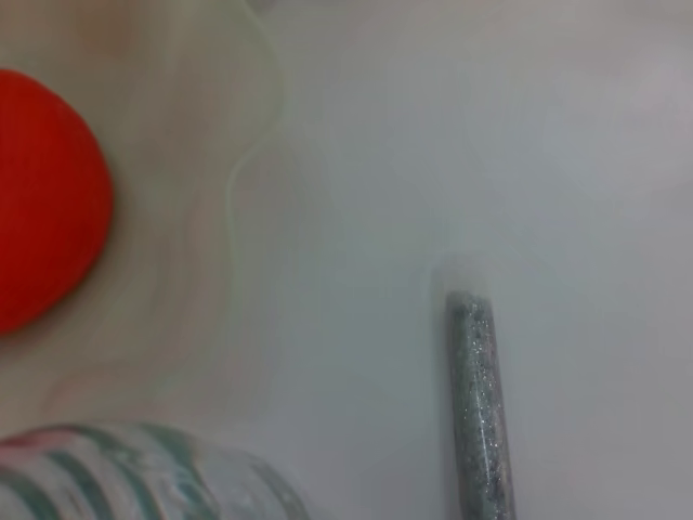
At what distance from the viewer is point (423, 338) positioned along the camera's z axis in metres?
0.216

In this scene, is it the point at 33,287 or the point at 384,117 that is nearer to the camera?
the point at 33,287

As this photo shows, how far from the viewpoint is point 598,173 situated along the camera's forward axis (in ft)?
0.766

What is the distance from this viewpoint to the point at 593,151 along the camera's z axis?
0.776ft

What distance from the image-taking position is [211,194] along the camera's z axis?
0.236 metres

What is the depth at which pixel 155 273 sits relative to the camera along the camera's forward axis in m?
0.227

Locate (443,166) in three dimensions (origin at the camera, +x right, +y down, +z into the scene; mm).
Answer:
(37, -35, 237)

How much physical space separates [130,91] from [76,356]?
0.101 metres

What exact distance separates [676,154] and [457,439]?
0.420ft

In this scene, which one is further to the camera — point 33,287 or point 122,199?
point 122,199

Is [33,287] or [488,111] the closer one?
[33,287]

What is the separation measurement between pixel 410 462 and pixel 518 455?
3.3 cm

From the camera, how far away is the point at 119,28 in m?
0.257

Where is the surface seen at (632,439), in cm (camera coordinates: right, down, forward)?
(9.0, 5.4, 20.4)

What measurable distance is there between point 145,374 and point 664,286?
172 millimetres

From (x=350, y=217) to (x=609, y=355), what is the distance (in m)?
0.096

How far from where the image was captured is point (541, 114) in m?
0.243

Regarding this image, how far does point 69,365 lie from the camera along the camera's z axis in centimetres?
21.8

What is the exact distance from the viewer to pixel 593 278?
0.221 m

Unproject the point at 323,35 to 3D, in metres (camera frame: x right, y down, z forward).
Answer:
(-0.006, -0.089, 0.258)

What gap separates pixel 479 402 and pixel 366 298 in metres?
0.049
